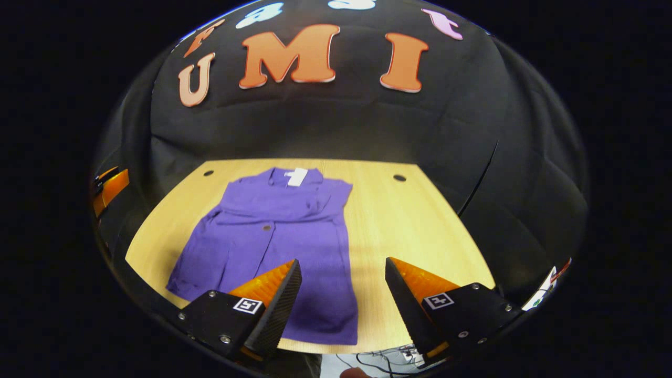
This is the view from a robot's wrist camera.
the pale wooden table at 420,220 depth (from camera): 42.7 centimetres.
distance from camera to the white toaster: Not in this picture.
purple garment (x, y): 272,236
